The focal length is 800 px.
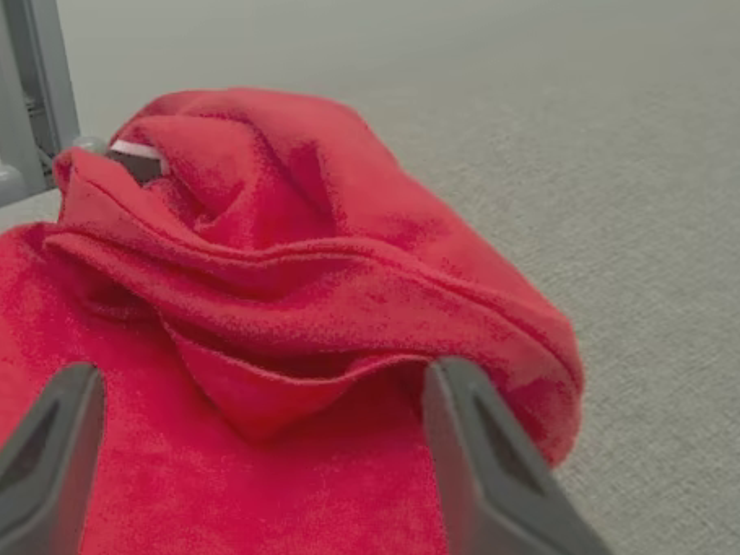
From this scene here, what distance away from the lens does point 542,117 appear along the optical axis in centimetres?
36.2

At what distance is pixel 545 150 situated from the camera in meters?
0.337

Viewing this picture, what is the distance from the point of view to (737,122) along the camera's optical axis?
35.3 centimetres

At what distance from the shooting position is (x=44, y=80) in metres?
0.595

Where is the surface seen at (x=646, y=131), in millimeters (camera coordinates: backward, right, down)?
(-347, 111, -59)

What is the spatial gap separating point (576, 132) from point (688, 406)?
0.156 m

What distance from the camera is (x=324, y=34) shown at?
2.388ft

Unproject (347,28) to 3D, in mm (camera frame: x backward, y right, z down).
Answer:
(-737, -23, -225)

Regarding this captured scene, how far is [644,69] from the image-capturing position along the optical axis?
398mm

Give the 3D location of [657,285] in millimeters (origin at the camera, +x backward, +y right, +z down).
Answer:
(-265, 89, 3)

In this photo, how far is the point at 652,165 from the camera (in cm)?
32.5

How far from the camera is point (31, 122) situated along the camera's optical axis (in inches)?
23.98

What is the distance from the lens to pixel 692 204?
30.4 cm
